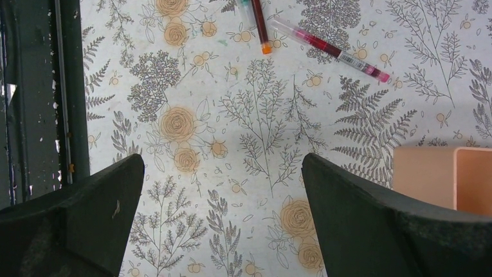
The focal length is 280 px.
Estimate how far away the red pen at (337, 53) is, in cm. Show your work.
Real size: about 14.0 cm
Endpoints: (273, 21), (388, 79)
Apparent size = sqrt((388 - 273)^2 + (79 - 21)^2) = 129 px
Distance = focal length * real size / apparent size = 280 * 14.0 / 129 = 30.4 cm
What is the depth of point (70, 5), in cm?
33.9
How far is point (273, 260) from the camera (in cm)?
30.3
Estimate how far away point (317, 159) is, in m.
0.129
